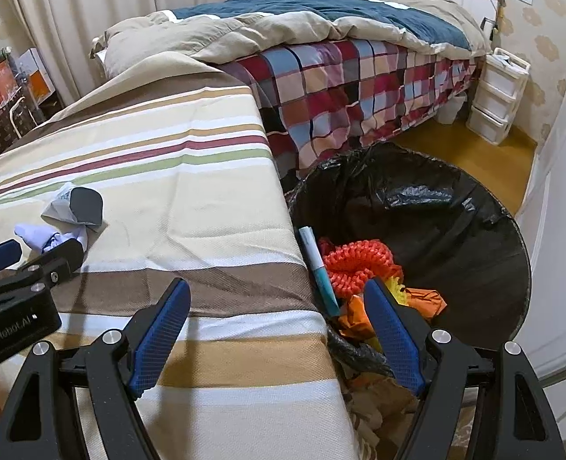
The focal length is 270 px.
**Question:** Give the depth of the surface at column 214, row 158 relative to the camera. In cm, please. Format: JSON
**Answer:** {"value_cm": 20.1}

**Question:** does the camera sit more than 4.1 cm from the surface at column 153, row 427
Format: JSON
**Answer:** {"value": true}

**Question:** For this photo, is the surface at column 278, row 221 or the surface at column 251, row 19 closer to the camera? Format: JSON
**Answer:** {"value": "surface at column 278, row 221"}

